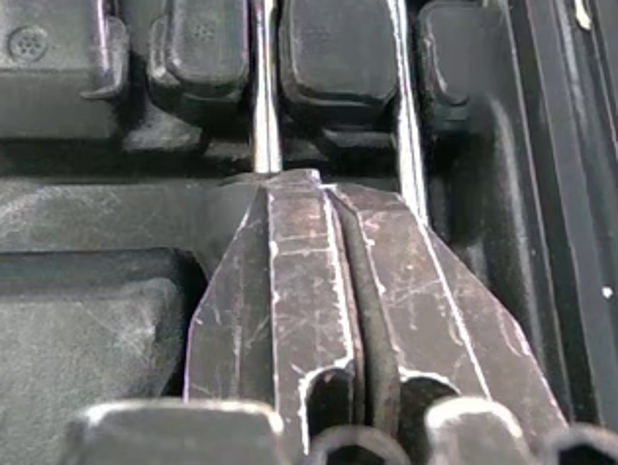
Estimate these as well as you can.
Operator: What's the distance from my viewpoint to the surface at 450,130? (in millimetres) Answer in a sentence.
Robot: The distance from the camera to the surface at 450,130 comes out to 125 millimeters.
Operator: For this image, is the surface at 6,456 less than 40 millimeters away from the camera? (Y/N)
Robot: N.
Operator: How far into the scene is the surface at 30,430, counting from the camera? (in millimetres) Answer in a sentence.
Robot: From the lens, the surface at 30,430 is about 98 millimeters away.
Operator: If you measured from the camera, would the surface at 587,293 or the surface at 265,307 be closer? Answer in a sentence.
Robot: Depth-wise, of the surface at 587,293 and the surface at 265,307, the nearer is the surface at 265,307.
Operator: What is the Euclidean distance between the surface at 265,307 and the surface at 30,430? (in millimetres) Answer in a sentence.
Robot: The surface at 265,307 and the surface at 30,430 are 46 millimeters apart.
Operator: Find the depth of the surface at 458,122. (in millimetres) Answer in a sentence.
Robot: Seen from the camera, the surface at 458,122 lies at a depth of 125 millimeters.
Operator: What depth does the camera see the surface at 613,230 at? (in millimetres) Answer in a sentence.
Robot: Looking through the camera, the surface at 613,230 is about 117 millimeters away.
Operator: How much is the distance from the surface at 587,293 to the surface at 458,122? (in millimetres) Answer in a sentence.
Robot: The estimated distance from the surface at 458,122 to the surface at 587,293 is 33 millimeters.
